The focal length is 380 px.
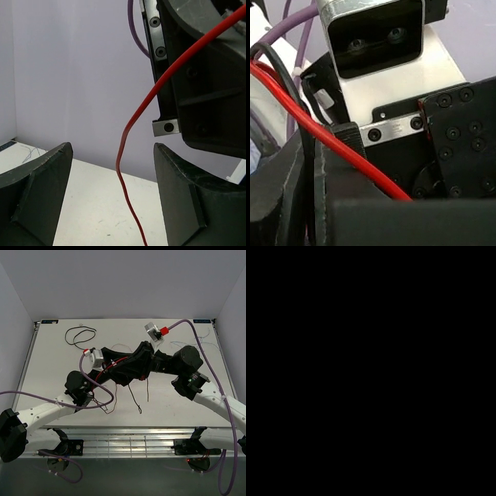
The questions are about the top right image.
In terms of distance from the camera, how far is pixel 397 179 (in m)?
0.184

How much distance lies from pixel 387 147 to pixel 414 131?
1.5cm

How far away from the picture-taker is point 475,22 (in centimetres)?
71.0

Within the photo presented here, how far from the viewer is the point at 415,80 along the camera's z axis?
0.601ft

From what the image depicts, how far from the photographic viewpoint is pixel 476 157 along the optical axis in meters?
0.173

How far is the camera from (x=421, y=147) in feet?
0.598

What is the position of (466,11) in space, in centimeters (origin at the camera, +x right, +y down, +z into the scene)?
(17.1, -20.4, 69.5)

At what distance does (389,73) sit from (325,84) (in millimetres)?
67

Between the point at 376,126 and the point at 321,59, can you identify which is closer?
the point at 376,126

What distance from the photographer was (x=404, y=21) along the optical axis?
16.2 cm

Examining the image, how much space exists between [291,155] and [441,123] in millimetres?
83

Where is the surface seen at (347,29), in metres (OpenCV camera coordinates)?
(-0.011, -0.040, 0.157)

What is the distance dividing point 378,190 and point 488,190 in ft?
0.336

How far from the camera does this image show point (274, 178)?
3.54 inches

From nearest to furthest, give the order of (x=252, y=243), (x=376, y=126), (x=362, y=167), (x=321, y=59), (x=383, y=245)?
(x=383, y=245)
(x=252, y=243)
(x=362, y=167)
(x=376, y=126)
(x=321, y=59)

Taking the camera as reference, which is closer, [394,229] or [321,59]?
[394,229]

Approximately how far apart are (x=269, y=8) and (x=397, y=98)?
1.890ft

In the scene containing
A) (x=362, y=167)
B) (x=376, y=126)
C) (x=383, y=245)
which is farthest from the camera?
(x=376, y=126)

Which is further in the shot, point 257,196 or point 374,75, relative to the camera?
point 374,75

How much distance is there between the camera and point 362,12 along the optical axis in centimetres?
15.1

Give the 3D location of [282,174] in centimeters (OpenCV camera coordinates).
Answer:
(-2.3, 1.3, 9.4)

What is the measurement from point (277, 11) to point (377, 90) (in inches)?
22.29

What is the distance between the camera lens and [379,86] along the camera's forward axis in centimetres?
18.5
